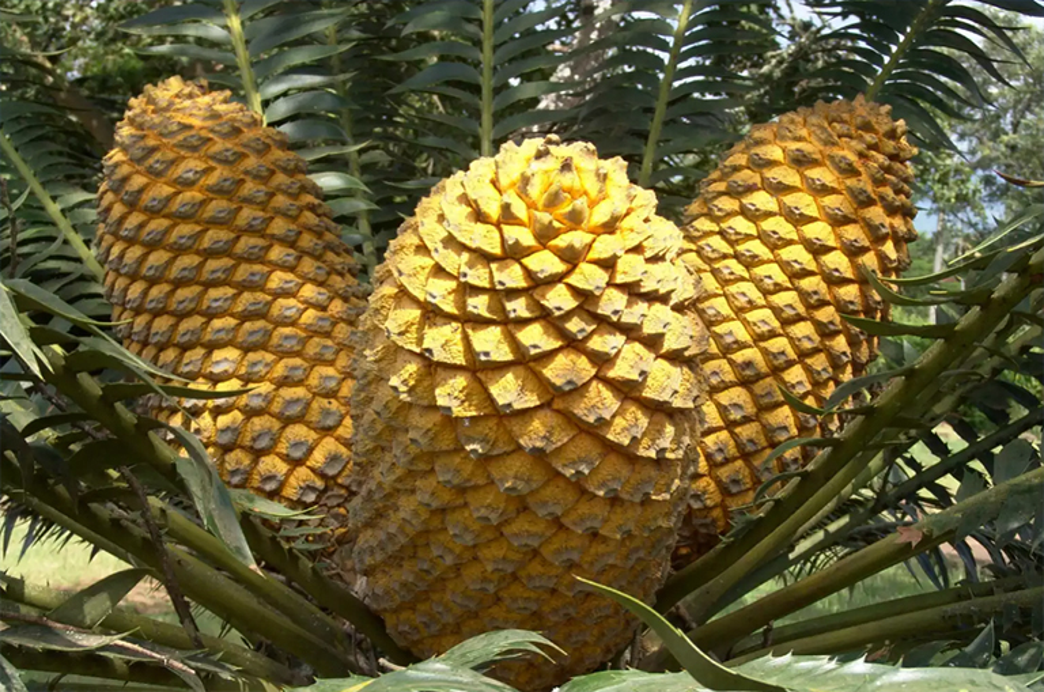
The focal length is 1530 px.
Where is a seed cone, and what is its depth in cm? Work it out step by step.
Position in the image: (525, 408)
Edge pixels: (500, 673), (558, 143)
Apparent size = sqrt((558 - 500)**2 + (673 - 143)**2) = 533 px
Physical size ~ 33.1 cm
Depth = focal length * physical size / apparent size = 1530 * 33.1 / 533 = 95.0 cm
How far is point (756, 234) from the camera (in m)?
1.129
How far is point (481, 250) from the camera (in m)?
0.936
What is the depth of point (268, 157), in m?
1.190
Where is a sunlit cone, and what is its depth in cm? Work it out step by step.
Position in the image: (790, 284)
Edge pixels: (692, 558), (859, 97)
Apparent size = sqrt((859 - 692)**2 + (558 - 97)**2) = 490 px
Physical size ~ 36.0 cm
Depth = focal length * physical size / apparent size = 1530 * 36.0 / 490 = 112.4 cm
